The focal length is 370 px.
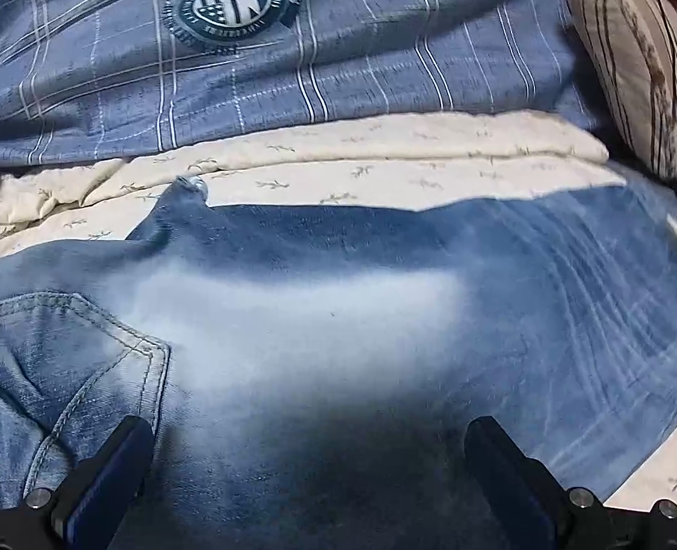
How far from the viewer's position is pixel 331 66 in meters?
0.373

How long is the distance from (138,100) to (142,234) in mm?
259

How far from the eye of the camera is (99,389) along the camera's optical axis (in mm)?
119

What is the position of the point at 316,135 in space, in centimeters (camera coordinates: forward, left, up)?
(34.2, 2.0, 13.7)

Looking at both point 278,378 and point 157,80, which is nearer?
point 278,378

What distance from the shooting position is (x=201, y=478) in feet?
0.355

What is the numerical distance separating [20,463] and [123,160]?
0.323 meters

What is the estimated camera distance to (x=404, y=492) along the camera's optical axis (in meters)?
0.111

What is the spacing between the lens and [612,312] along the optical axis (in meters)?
0.171

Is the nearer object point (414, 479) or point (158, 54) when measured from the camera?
point (414, 479)

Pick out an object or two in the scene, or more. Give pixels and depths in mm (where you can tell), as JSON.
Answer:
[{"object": "cream leaf-printed bedsheet", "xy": [428, 165], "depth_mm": 312}, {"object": "faded blue denim jeans", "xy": [308, 333], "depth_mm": 154}, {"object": "brown-striped cushion", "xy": [668, 74]}, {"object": "round badge", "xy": [236, 32], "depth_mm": 334}]

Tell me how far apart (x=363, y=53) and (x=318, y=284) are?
0.337m

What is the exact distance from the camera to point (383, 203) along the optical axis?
0.260m

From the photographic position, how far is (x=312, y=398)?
135 mm

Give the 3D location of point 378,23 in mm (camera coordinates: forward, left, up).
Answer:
(354, -52, 292)

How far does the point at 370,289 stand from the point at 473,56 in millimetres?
419

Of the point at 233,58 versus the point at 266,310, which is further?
the point at 233,58

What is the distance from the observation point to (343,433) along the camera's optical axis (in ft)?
0.414
